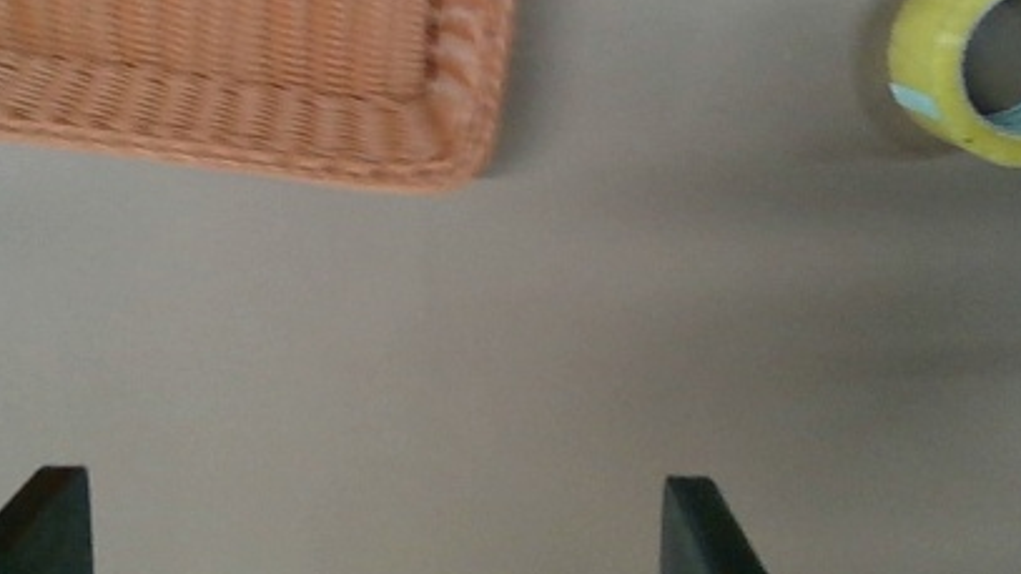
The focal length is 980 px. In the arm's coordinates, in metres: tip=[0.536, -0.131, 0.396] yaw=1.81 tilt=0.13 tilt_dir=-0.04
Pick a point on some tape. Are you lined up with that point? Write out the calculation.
Tape: at (934, 51)
Spot straight below the gripper: (443, 137)
Gap right in the image ≈ 0.254 m
Gap up in the image ≈ 0.041 m
Image right, in the arm's axes = (cos(yaw), sin(yaw)) = (cos(1.81), sin(1.81)) = (-0.237, 0.972)
Image up, in the arm's axes = (-sin(yaw), cos(yaw)) = (-0.972, -0.237)
Move = gap right * image right + gap up * image up = 0.254 * (-0.237, 0.972) + 0.041 * (-0.972, -0.237) = (-0.100, 0.237) m
Goal = tip + move = (0.536, -0.131) + (-0.100, 0.237) = (0.436, 0.106) m
Distance to move = sqrt((-0.100)^2 + 0.237^2) = 0.257 m
Lined up (within 0.02 m)? 0.257 >= 0.02, so no
